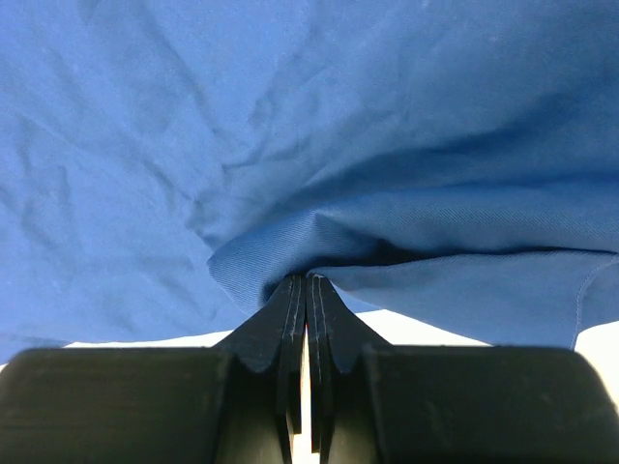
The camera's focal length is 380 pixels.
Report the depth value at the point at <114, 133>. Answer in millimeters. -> 198 millimeters
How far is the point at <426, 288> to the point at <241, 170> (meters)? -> 0.108 meters
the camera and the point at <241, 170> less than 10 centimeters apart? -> no
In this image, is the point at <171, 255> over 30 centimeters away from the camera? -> no
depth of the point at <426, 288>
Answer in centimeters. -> 17.3 centimeters
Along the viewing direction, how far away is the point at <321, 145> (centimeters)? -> 18.0 centimeters
